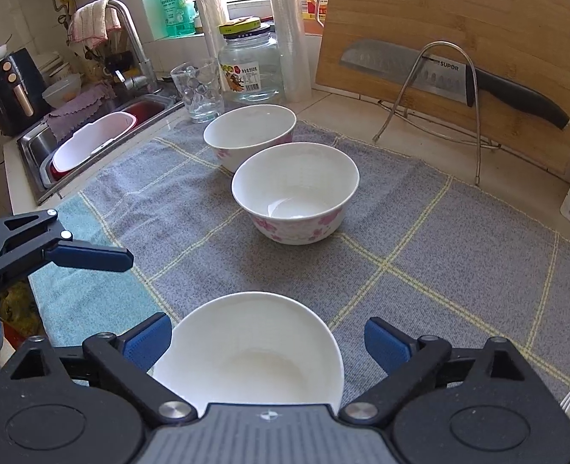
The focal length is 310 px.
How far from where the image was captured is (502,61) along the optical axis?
0.821ft

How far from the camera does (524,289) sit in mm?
222

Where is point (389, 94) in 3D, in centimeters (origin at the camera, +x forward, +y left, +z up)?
(35.7, -13.3, 17.4)

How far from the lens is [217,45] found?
0.515m

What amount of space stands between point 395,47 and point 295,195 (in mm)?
226

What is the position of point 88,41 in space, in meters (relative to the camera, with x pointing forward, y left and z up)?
(0.572, 0.484, 0.490)

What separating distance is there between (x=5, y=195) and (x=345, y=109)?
1.910 meters

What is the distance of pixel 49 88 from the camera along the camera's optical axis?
31.91 inches

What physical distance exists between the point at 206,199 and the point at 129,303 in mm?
142

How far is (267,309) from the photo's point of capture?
195 mm

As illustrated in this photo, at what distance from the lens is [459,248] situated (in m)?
0.263

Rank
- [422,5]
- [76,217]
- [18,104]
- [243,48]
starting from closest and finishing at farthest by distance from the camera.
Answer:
[422,5] → [76,217] → [243,48] → [18,104]

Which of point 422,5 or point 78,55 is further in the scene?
point 78,55

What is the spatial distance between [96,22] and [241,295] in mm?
757

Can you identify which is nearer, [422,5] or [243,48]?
[422,5]

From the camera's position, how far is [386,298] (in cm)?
24.1

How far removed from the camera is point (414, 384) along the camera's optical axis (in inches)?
2.55

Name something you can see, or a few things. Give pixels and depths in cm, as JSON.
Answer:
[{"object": "plain white bowl", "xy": [250, 353], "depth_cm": 20.6}, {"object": "sink", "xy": [42, 145], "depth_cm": 78.2}]
